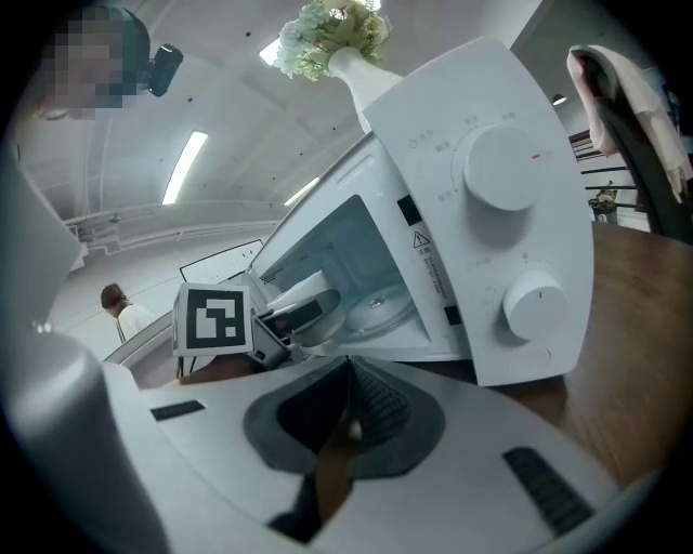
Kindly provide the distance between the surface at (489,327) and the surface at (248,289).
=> My estimate is 20.9 cm.
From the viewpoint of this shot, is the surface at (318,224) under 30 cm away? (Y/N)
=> Y
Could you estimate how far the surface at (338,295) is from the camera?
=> The depth is 22.1 cm.
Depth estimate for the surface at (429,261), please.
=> It's about 12.8 cm away.
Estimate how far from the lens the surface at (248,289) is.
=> Roughly 14.7 cm.
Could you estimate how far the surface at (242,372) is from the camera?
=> The depth is 13.4 cm.
